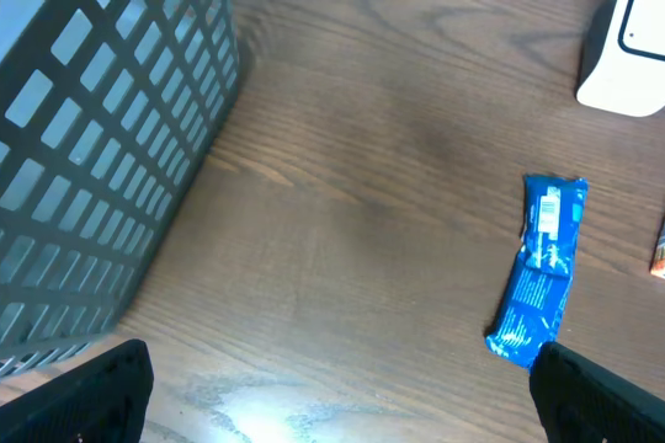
With respect to the gripper tips, the lateral displacement of the blue wrapper is 0.192 m to the right.
Counting only the direction the gripper points, the blue wrapper is ahead of the jaw tips by 0.247 m.
